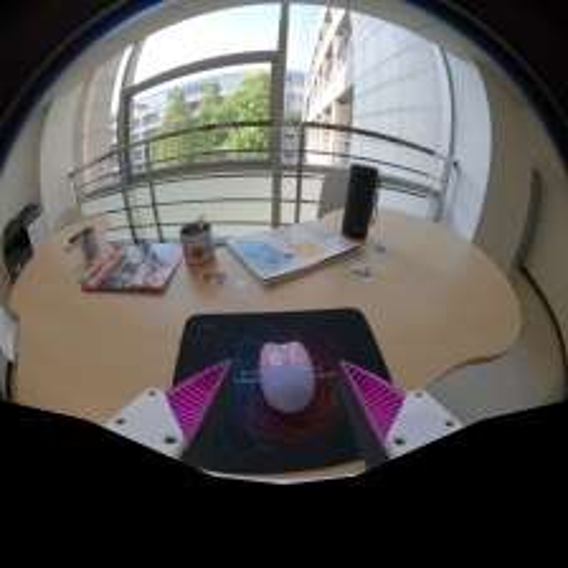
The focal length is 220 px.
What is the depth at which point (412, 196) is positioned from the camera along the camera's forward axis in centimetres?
169.2

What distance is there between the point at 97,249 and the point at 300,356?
690mm

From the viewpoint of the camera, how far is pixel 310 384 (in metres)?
0.234

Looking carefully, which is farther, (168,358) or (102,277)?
(102,277)

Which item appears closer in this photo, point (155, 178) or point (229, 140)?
point (229, 140)

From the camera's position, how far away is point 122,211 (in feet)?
5.835

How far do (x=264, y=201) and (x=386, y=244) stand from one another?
1.339 meters

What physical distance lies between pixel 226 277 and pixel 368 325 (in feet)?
0.941

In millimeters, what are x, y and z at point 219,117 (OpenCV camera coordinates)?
(-511, -1301, 1322)

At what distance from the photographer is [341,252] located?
520 mm

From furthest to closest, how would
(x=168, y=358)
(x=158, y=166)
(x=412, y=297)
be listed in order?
(x=158, y=166) > (x=412, y=297) > (x=168, y=358)

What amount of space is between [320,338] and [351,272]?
0.204 meters

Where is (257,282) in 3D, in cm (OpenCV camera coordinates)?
(-5.3, -0.1, 43.2)

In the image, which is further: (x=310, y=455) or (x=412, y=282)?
(x=412, y=282)

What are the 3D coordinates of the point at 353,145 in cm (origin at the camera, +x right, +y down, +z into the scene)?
(54.3, -107.6, 143.2)

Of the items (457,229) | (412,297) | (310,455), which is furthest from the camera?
(457,229)

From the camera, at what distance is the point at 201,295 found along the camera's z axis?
0.396 metres

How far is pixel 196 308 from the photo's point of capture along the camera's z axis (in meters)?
0.369

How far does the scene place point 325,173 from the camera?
1571 millimetres

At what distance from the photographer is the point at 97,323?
1.021 feet

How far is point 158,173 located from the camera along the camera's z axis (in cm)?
154.5

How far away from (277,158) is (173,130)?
0.945 metres

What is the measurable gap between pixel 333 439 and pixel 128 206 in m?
2.437
